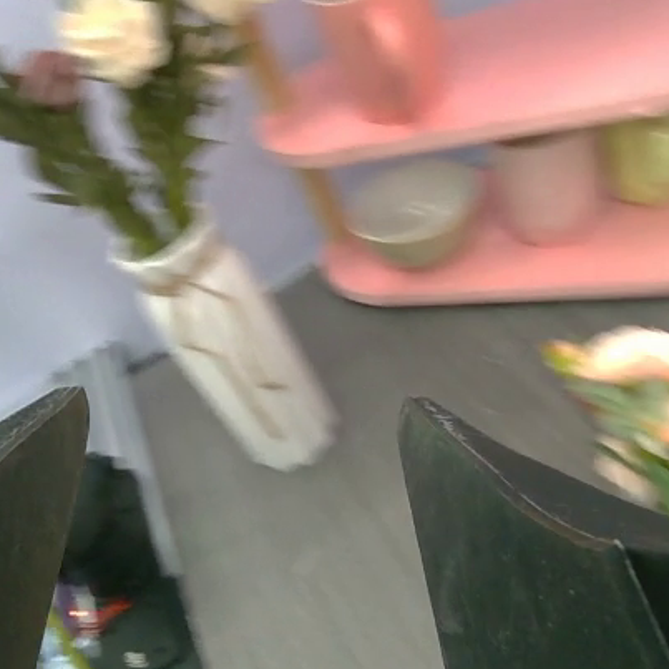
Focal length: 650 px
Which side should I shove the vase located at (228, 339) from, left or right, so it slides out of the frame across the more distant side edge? Left.
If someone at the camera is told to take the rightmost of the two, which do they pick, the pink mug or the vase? The pink mug.
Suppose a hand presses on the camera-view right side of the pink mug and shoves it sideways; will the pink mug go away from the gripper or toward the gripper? Toward the gripper.
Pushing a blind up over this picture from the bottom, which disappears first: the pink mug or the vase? The vase.
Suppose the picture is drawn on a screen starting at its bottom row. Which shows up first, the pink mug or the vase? The vase.
